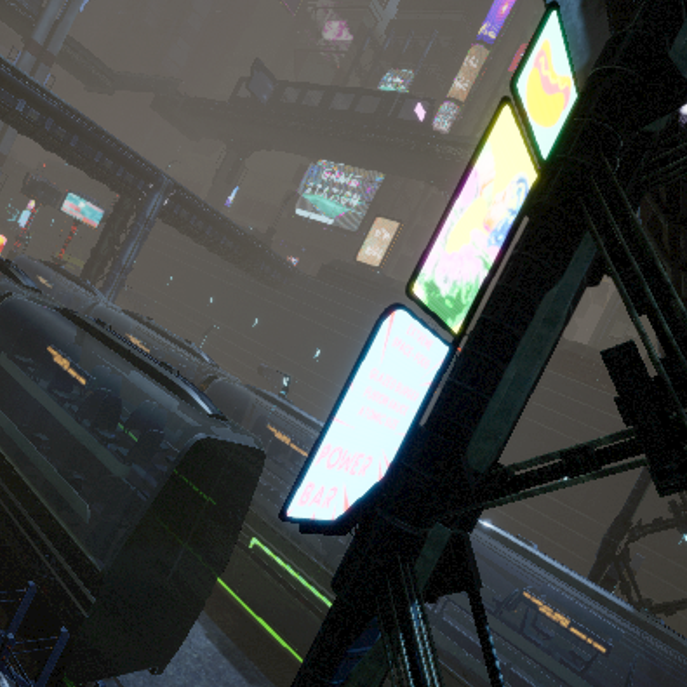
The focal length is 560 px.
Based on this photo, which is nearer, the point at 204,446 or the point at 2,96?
the point at 204,446

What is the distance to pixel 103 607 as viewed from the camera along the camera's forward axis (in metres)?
8.69

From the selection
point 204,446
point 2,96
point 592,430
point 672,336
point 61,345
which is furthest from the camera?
point 592,430

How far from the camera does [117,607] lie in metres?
8.92

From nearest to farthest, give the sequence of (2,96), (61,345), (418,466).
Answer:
(418,466), (61,345), (2,96)

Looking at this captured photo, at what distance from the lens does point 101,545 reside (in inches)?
393

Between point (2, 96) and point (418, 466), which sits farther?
point (2, 96)

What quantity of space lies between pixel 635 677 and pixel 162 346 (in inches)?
1551

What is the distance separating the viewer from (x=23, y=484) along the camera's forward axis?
10282mm

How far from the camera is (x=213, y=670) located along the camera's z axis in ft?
42.7

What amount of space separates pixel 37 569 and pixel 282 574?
6.72 metres

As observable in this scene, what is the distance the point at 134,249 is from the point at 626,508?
2717 cm

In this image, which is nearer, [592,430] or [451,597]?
[451,597]

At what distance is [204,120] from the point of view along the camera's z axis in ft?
188

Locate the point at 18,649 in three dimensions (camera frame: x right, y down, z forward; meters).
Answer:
(-6.46, 6.09, 10.51)

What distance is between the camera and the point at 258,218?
68.5 metres

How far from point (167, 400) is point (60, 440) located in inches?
121

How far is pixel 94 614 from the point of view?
8593 mm

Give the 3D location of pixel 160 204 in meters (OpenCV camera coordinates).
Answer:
(-10.41, -7.78, 31.70)

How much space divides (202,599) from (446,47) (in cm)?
5841

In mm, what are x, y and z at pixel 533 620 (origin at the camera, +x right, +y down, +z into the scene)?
(4411, 6499, 12809)

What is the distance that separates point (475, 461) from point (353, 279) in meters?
35.4

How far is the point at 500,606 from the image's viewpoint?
1216 cm
